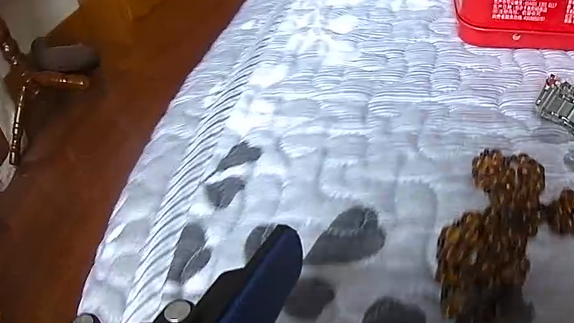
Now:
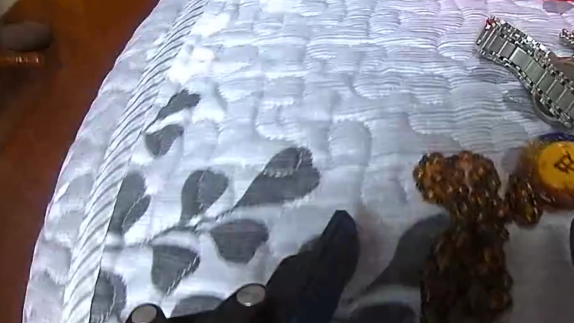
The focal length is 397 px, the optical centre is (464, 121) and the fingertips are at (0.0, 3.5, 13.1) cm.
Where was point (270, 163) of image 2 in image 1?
[335, 222]
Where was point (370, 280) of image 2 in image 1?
out of view
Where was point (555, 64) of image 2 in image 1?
out of view
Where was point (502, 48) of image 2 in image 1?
[561, 107]
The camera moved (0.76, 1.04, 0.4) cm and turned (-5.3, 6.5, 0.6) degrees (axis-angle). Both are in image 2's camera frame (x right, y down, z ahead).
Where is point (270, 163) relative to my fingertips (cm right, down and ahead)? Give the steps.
Match in image 1: (335, 222)
Lens distortion: too large to triangulate
Estimated depth: about 13.4 cm
Right of the camera: about -7.2 cm
Down from the camera: about 1.6 cm
Offset = (right, down, depth) - fingertips = (-7.2, 1.6, 13.4) - (0.0, 3.5, 13.1) = (-7.2, -1.9, 0.3) cm
Between the fingers? no
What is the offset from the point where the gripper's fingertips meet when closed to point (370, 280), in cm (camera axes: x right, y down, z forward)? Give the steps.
Match in image 1: out of view, so can't triangulate
Estimated depth: about 11.4 cm
Right of the camera: about -2.9 cm
Down from the camera: about 4.9 cm
Offset = (right, down, depth) - fingertips = (-2.9, 4.9, 11.4) - (0.0, 3.5, 13.1) = (-2.9, 1.4, -1.7) cm
Between the fingers? maybe
